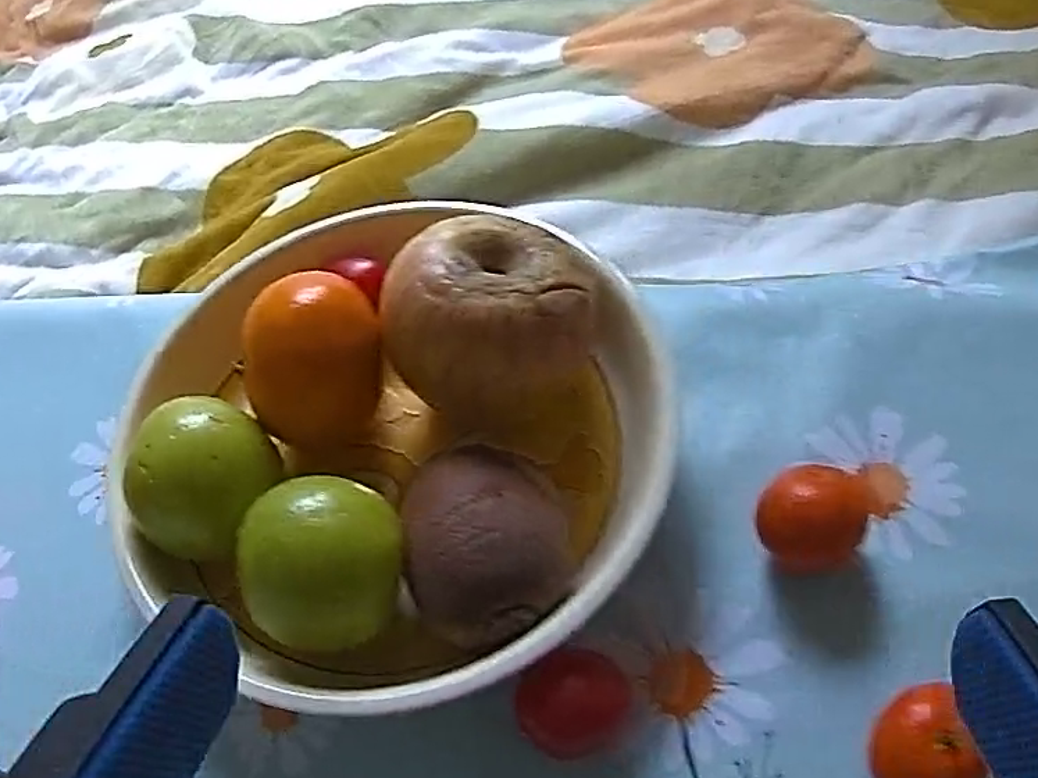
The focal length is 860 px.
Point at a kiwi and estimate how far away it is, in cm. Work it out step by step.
Pixel: (482, 548)
Edge pixels: (403, 562), (570, 532)
Apparent size = √((570 − 403)² + (562 − 532)²) = 170 px
Real size ≈ 4.9 cm
Depth = focal length × real size / apparent size = 860 × 4.9 / 170 = 24.8 cm
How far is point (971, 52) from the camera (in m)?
0.721
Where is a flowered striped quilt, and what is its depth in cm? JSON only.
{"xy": [448, 45], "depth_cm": 78.5}
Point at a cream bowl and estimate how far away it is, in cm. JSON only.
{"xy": [649, 441], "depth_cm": 26.6}
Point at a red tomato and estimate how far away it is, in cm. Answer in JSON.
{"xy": [573, 700], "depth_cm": 22.4}
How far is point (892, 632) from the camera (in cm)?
25.1
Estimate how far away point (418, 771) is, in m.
0.236
